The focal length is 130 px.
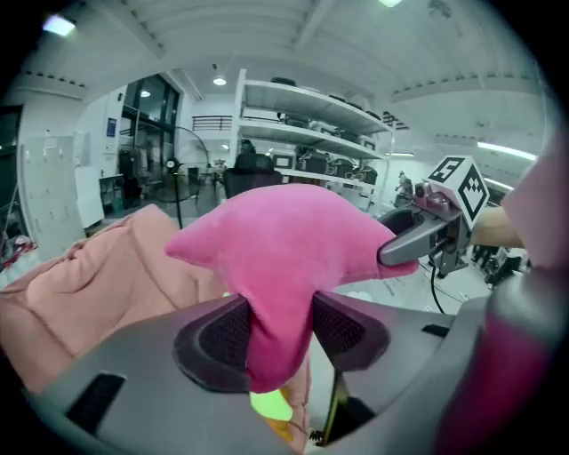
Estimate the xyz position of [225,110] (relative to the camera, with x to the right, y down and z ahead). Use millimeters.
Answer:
(-2594, -5498, 4777)

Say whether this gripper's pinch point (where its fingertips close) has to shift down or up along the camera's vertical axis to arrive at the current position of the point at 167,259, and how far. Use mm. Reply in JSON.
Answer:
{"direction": "down", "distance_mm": 48}

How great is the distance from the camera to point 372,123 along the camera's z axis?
1.25 m

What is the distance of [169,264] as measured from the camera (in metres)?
0.34

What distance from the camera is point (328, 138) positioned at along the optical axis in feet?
3.86

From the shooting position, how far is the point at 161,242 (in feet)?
1.12

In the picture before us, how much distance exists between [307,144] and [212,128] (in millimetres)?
6089

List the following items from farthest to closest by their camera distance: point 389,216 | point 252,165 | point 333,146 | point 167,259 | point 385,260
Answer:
1. point 333,146
2. point 252,165
3. point 167,259
4. point 389,216
5. point 385,260

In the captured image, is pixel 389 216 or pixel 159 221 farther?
pixel 159 221

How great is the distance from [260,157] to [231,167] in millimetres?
260

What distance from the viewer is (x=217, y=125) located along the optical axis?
16.522 feet

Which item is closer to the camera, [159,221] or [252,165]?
[159,221]

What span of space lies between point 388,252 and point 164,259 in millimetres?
535

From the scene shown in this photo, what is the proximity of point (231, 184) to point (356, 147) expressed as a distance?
1418 mm

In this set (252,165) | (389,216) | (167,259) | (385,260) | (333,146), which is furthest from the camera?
(333,146)

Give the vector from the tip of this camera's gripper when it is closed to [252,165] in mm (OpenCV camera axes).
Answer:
(-252, -581, 949)

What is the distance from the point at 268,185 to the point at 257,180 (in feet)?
0.36

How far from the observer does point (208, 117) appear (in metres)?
4.76

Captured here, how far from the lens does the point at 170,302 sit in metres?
0.34

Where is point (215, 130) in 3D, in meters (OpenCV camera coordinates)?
(-3.066, -4.603, 5.081)

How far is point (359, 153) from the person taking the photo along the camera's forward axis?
1509 millimetres

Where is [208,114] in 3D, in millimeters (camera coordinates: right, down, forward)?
(-3385, -5333, 4653)

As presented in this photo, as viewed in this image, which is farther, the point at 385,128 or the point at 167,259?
the point at 385,128

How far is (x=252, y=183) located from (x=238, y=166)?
186mm

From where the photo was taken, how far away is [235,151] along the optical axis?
105.1 cm

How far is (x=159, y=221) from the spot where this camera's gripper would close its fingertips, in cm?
48.9

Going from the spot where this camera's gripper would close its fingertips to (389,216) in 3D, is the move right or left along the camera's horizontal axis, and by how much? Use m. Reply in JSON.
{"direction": "right", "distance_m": 0.171}
